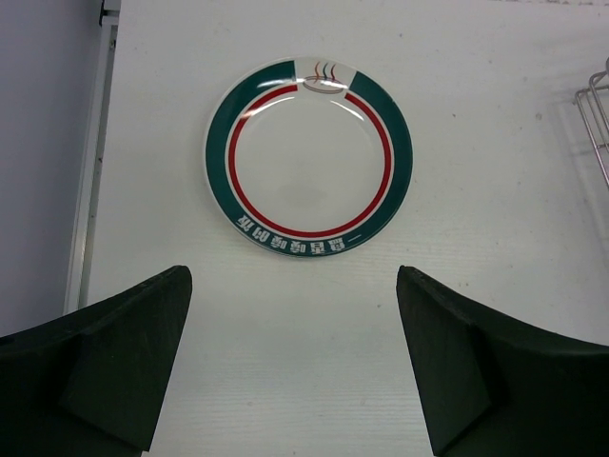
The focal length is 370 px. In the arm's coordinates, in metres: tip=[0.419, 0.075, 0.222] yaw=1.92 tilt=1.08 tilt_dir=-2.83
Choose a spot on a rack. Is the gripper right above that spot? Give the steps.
Rack: pixel (595, 124)
Going straight down, the gripper lands at: (287, 292)
Offset right in the image ≈ 0.341 m
Offset up in the image ≈ 0.183 m
Image right, in the arm's axes = (cos(yaw), sin(yaw)) = (cos(1.92), sin(1.92)) = (-0.342, 0.940)
Image up, in the arm's axes = (-sin(yaw), cos(yaw)) = (-0.940, -0.342)
Move = offset right × image right + offset up × image up = 0.341 × (-0.342, 0.940) + 0.183 × (-0.940, -0.342) = (-0.289, 0.258) m
New position = tip + move = (0.419, 0.075) + (-0.289, 0.258) = (0.130, 0.333) m
Length of the move = √((-0.289)² + 0.258²) = 0.387 m
Lined up (within 0.02 m)? 0.387 ≥ 0.02, so no
